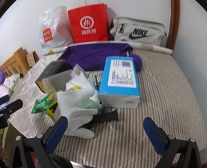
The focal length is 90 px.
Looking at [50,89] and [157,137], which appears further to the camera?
[50,89]

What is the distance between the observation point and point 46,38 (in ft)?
1.50

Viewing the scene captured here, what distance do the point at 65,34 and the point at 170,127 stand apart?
2.294 ft

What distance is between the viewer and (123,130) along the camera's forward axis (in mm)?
178

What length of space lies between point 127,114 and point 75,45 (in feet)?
1.52

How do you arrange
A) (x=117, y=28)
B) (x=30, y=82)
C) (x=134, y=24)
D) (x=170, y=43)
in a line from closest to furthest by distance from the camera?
1. (x=30, y=82)
2. (x=134, y=24)
3. (x=117, y=28)
4. (x=170, y=43)

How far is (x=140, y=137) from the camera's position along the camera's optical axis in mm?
161

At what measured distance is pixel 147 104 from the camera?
0.22 meters

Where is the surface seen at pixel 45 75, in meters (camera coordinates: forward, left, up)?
(0.246, 0.191, 0.030)

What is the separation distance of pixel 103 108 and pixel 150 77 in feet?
0.66

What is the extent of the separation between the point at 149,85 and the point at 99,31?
1.415 feet

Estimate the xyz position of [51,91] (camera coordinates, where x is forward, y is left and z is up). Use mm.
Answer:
(238, 160, -21)

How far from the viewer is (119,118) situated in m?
0.20

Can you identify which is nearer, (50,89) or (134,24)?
(50,89)

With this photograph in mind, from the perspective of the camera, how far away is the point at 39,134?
0.197 feet

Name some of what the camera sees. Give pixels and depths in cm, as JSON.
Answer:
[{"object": "black strap", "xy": [104, 119], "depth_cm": 18.0}, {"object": "blue tissue pack", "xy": [120, 80], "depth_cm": 20.4}, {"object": "rolled sheet", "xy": [150, 47], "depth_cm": 42.8}, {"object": "grey Nike bag", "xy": [138, 32], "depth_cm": 42.1}]

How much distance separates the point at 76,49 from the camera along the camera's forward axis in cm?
47.2

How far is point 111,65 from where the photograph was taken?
251 millimetres
